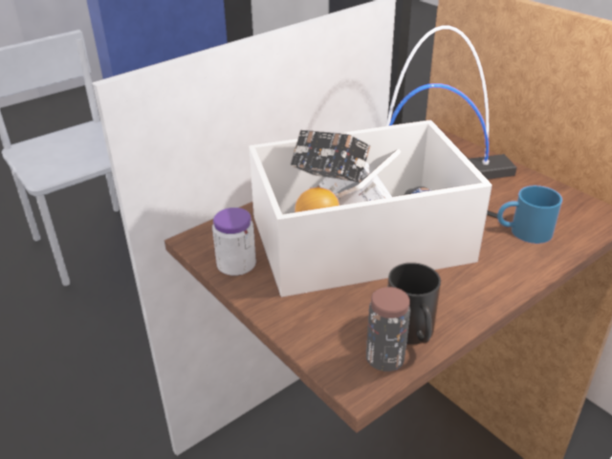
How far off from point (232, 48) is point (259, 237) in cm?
42.7

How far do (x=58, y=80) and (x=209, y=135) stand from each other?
1396 mm

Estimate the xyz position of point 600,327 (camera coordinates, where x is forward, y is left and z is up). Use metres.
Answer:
(1.519, -0.683, -0.228)

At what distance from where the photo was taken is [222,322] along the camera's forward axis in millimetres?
1785

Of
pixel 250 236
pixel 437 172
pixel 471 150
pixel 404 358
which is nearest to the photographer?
pixel 404 358

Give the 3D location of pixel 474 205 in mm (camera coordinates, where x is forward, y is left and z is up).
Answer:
(1143, -297, 43)

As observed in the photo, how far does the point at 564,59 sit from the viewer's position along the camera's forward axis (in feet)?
4.360

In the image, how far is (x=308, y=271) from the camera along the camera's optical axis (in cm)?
113.3

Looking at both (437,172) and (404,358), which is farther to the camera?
(437,172)

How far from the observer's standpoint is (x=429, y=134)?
1323 millimetres

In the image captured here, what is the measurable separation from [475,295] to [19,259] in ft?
7.156

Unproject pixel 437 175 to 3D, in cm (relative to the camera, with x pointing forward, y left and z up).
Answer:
(131.9, -26.7, 11.0)

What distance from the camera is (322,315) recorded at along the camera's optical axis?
1.113 m

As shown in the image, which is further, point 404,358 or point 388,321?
point 404,358

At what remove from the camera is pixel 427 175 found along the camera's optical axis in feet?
4.483

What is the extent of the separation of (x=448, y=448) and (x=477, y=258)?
94.7 cm

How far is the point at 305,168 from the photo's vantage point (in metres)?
1.201

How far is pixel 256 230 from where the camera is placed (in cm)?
131.6

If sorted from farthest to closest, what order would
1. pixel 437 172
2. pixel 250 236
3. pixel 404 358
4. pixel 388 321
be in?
pixel 437 172 → pixel 250 236 → pixel 404 358 → pixel 388 321

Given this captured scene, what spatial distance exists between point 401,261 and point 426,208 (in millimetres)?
115

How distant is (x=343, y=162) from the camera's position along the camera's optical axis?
1139 mm

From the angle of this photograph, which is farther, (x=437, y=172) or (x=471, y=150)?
(x=471, y=150)

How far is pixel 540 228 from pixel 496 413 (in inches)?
35.03
